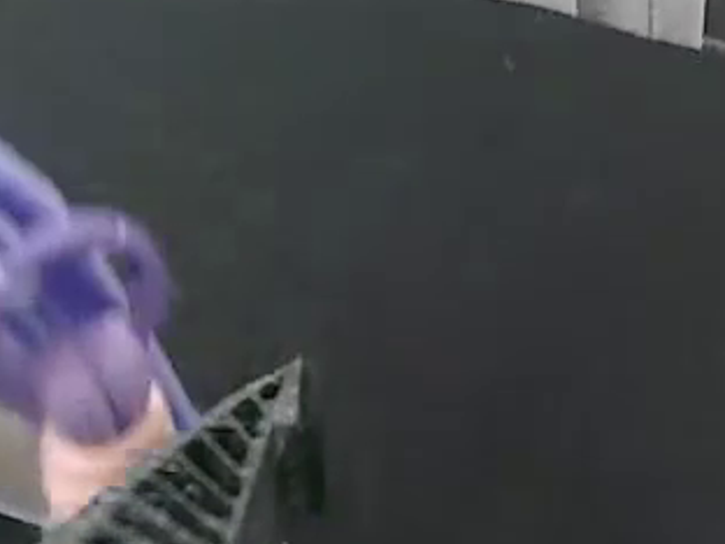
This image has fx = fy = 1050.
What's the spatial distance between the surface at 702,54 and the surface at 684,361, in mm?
136 mm.
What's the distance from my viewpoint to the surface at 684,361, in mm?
308 mm.
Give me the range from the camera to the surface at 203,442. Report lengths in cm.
11.7 cm.
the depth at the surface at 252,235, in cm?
33.7 cm.
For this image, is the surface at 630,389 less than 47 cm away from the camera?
Yep.
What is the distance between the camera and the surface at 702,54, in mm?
385 mm.
